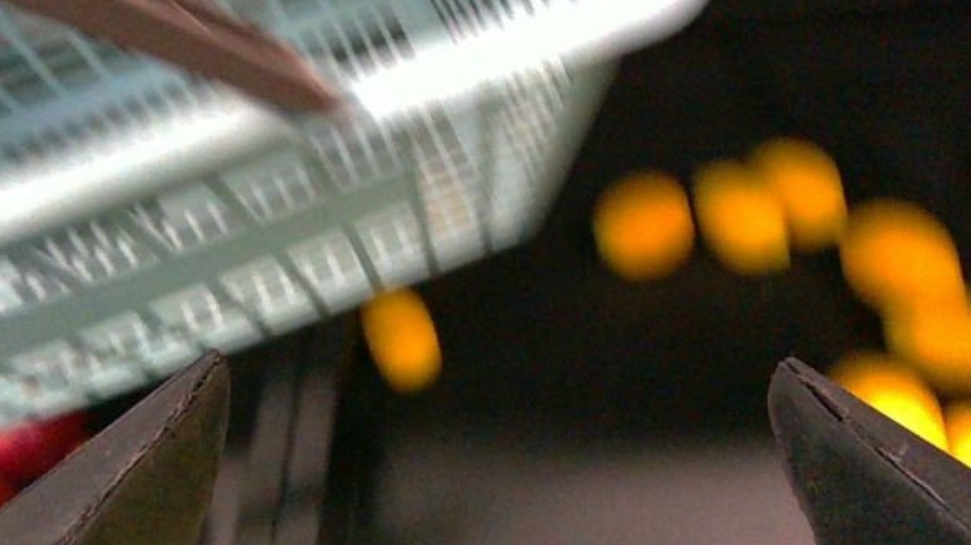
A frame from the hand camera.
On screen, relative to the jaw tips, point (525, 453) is lower.
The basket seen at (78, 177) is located 130 millimetres from the end effector's fingertips.
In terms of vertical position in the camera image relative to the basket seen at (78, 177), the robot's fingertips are further down.
